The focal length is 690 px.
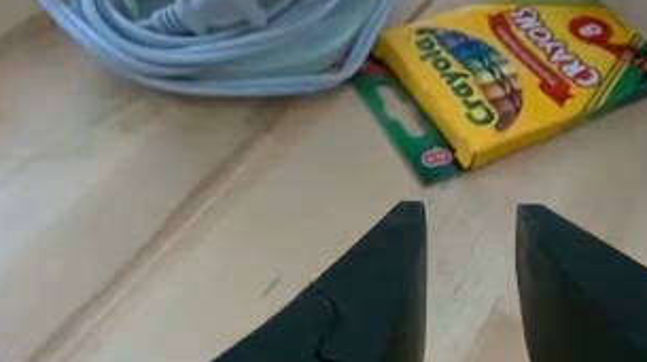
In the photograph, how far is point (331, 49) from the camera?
0.256 m

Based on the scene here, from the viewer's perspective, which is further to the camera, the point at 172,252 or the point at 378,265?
the point at 172,252

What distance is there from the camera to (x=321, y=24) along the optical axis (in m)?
0.252

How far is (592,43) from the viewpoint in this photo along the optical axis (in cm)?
25.9

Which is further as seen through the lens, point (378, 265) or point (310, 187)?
point (310, 187)

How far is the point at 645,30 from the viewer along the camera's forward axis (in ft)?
0.928

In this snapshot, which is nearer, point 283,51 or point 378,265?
point 378,265

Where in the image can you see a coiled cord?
(342, 5)

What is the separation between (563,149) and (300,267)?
10.4 centimetres

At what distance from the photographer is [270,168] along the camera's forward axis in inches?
9.48

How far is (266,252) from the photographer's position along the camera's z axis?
0.220 metres

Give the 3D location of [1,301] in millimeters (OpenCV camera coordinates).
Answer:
(-91, 34, 214)

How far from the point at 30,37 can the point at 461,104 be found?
0.567 ft

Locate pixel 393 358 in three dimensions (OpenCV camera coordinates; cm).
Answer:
(0.7, 1.7, 6.9)

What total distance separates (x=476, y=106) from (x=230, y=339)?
11.3cm

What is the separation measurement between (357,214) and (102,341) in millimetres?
83

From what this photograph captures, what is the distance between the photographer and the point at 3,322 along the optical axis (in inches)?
8.24

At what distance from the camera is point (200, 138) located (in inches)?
9.82
